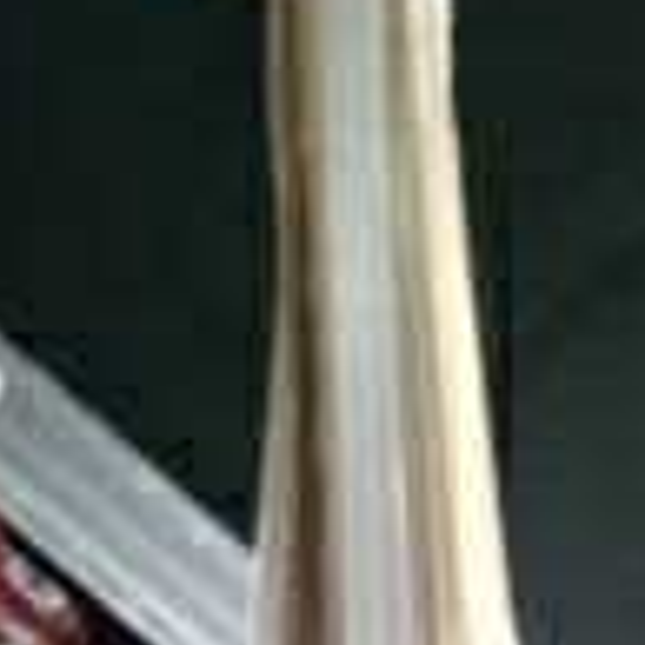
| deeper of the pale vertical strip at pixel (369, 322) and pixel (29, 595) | pixel (29, 595) |
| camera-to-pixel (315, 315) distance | 73 mm |
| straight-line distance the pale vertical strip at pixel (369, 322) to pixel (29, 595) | 1683 mm |
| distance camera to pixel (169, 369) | 617 mm |
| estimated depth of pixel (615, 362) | 517 mm |
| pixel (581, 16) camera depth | 450 mm |
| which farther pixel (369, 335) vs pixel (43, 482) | pixel (43, 482) |
